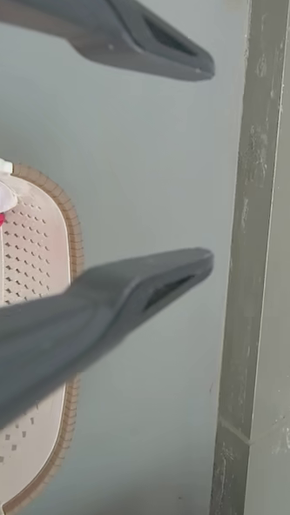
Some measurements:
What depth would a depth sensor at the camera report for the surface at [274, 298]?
65.3 cm.
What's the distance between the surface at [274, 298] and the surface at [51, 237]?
38.3 cm.
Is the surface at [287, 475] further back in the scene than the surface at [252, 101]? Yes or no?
Yes.
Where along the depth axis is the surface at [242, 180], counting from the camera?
63.5 cm.
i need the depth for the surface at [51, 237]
39.9 cm.
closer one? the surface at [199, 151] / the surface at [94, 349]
The surface at [94, 349].
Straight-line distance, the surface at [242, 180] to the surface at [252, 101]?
12.3 cm.
